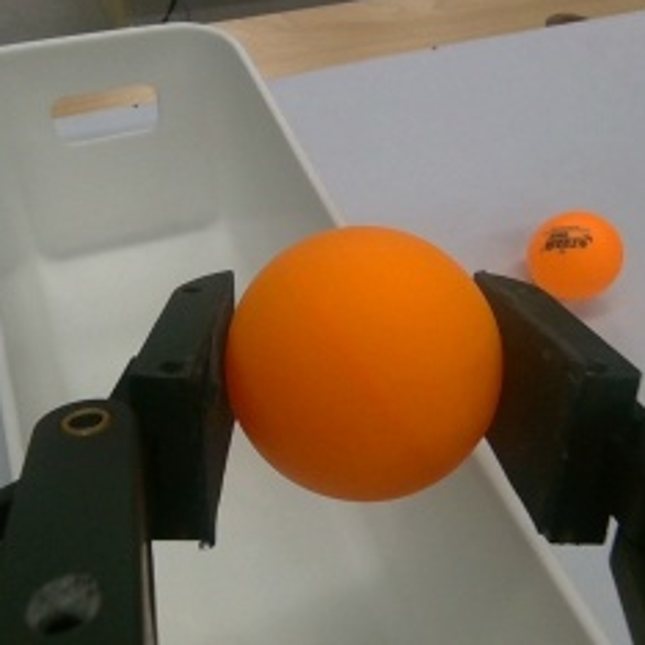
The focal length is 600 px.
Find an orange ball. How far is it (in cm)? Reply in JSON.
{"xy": [362, 337], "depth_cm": 8.0}
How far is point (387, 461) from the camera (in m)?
0.082
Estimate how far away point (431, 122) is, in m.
0.353
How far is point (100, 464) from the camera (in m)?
0.064
